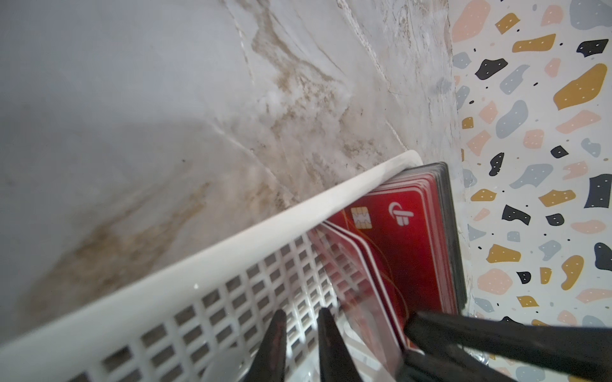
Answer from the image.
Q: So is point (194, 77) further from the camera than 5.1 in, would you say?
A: No
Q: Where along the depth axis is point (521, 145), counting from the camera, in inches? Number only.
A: 15.6
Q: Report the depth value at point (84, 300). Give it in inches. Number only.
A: 2.3
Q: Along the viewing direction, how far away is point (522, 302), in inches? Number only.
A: 17.4
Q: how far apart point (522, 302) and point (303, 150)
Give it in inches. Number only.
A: 23.7
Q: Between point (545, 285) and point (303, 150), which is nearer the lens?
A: point (303, 150)
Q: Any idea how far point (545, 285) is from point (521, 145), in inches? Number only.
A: 10.2
